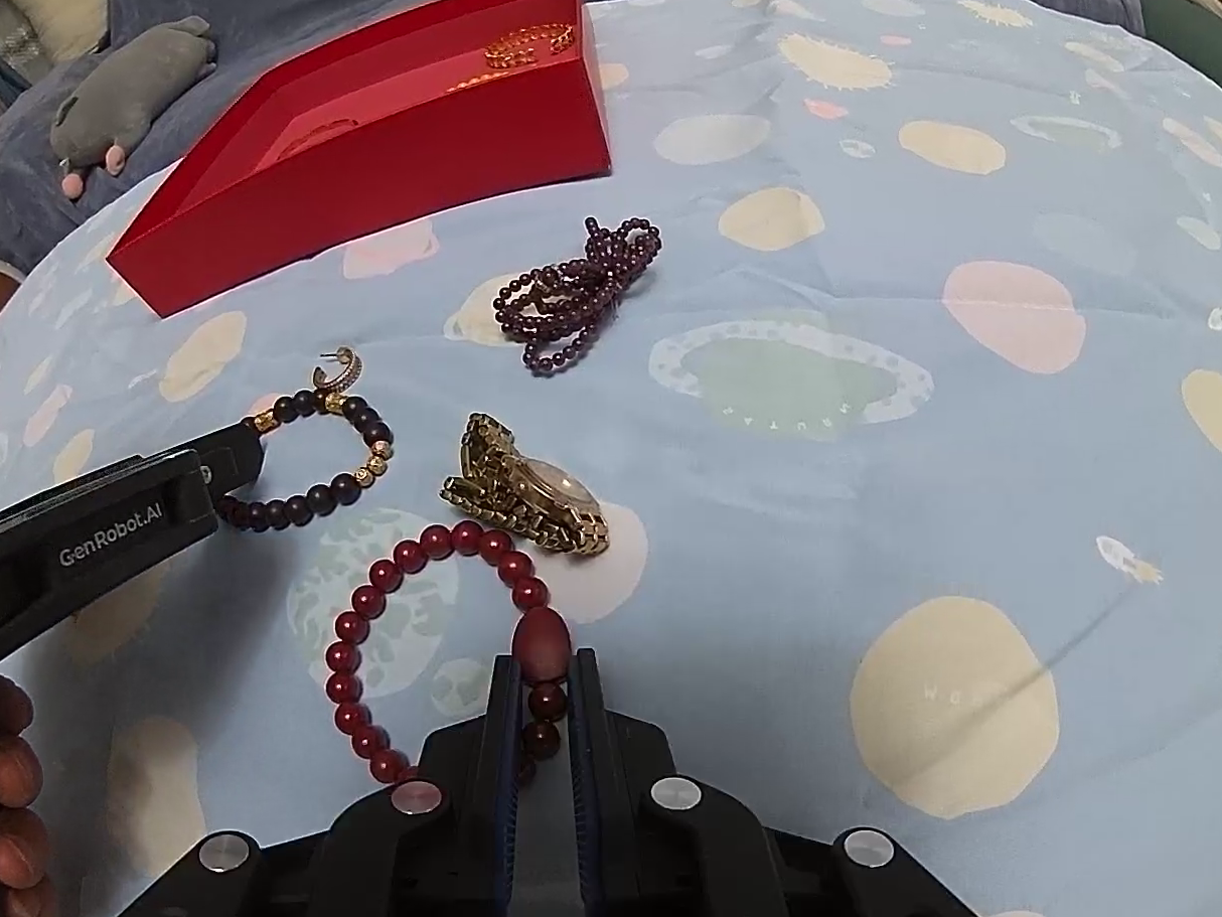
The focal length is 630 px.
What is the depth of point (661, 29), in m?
0.29
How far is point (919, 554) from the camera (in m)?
0.12
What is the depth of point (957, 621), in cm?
10.8
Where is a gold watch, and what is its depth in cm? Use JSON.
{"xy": [529, 497], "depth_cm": 13.7}
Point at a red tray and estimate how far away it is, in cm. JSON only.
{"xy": [361, 134], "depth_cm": 19.5}
